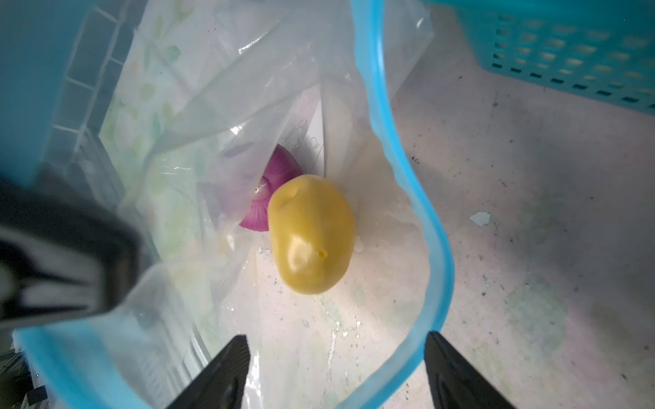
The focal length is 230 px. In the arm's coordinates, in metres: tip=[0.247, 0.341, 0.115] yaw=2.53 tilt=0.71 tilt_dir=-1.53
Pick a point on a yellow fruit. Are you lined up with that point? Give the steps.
Yellow fruit: at (310, 213)
Going straight down, the gripper lands at: (390, 290)
Gap right in the picture ~ -0.036 m
Gap up in the picture ~ 0.055 m
Picture right, in the arm's axes = (cos(yaw), sin(yaw)) = (cos(2.53), sin(2.53)) = (-0.819, 0.574)
Picture up, in the arm's axes = (-sin(yaw), cos(yaw)) = (-0.574, -0.819)
Move = gap right * picture right + gap up * picture up = -0.036 * (-0.819, 0.574) + 0.055 * (-0.574, -0.819) = (-0.002, -0.066) m
New position = tip + move = (0.247, 0.341) + (-0.002, -0.066) = (0.245, 0.275) m
Length of the move = sqrt((-0.002)**2 + (-0.066)**2) = 0.066 m
Lined up (within 0.02 m)? 0.066 >= 0.02, so no
